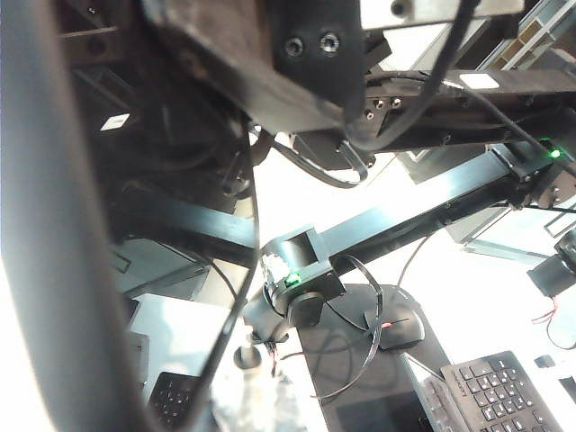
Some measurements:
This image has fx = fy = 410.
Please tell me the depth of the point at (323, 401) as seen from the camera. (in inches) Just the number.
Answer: 18.7
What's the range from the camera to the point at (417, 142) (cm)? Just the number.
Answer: 29.5
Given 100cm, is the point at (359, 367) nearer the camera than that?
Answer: yes
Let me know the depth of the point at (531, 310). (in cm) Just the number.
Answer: 77.7
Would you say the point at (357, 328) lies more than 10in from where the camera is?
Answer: yes
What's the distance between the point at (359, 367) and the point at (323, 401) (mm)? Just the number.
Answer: 82
